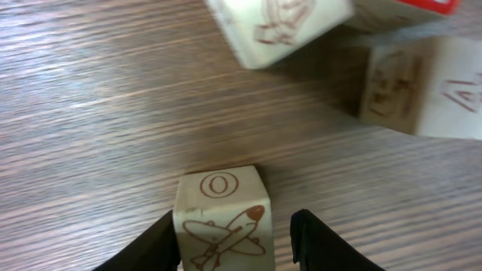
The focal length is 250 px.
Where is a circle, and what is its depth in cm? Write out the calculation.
Location: (220, 184)
Edges: (200, 185), (238, 185)
Size in the image = 238 - 200 = 38 px
Actual size ≈ 1.4 cm
Depth = focal length * actual size / size in the image = 250 * 1.4 / 38 = 9.2 cm
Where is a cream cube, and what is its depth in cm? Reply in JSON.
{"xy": [384, 15], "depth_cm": 7.5}
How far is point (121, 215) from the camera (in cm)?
10.2
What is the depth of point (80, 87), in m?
0.088
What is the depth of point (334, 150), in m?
0.108
